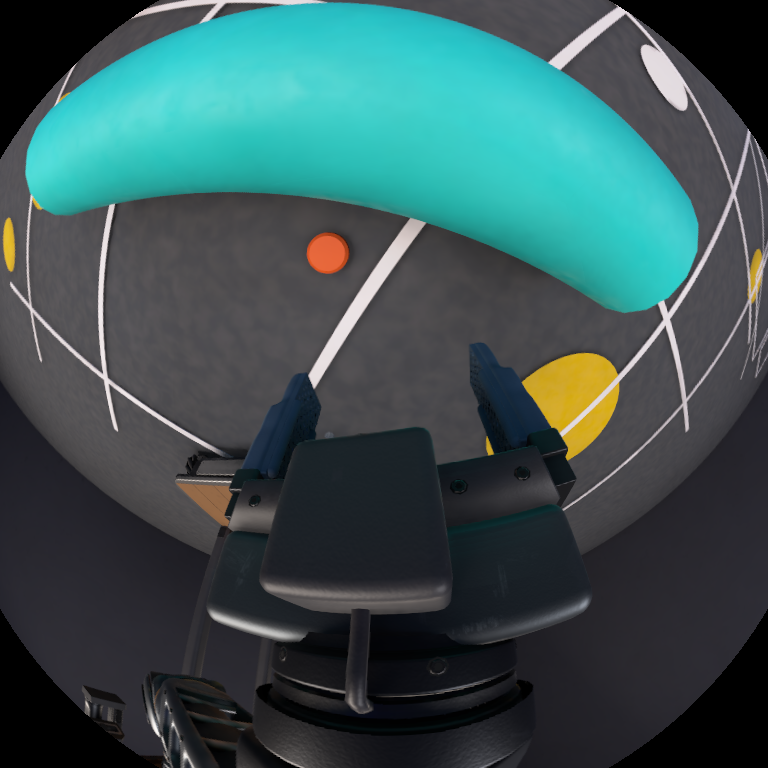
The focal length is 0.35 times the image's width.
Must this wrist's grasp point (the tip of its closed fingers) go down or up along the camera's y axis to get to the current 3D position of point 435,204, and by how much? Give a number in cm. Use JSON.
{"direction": "up", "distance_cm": 16.0}

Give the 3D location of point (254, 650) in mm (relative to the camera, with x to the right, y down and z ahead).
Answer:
(-980, 2017, 1128)

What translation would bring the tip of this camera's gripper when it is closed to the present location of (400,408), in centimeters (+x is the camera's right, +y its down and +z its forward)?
(3.3, 5.9, 43.9)

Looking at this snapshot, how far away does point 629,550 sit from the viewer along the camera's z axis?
1.271 meters

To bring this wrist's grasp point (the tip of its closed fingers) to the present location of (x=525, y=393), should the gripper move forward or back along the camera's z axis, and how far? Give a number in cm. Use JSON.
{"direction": "back", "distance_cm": 5.7}

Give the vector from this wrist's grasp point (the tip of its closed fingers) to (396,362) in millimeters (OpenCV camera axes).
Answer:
(21, -39, 371)

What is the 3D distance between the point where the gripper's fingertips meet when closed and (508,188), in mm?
183

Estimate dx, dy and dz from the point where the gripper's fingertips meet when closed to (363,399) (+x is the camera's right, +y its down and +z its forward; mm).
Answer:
(-48, 38, 425)

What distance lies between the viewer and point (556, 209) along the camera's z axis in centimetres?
16.3

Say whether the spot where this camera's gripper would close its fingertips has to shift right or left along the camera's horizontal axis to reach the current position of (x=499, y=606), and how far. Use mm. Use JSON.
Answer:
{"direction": "right", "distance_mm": 19}

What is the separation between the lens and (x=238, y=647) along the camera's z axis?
3.546 ft

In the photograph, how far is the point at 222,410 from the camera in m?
0.611

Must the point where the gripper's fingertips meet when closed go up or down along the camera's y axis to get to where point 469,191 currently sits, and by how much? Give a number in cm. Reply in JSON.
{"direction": "up", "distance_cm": 15.6}

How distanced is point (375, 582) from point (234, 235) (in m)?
0.525

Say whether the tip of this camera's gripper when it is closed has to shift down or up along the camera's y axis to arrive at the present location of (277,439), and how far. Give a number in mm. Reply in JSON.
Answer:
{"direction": "down", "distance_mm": 28}

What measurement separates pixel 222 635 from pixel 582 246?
2601mm

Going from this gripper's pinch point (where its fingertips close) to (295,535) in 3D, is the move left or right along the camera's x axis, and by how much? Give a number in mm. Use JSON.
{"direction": "left", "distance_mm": 19}

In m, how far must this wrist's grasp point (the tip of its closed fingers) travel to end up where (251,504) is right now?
0.107

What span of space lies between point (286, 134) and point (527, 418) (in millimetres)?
250

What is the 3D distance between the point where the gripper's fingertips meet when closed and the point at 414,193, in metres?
0.169
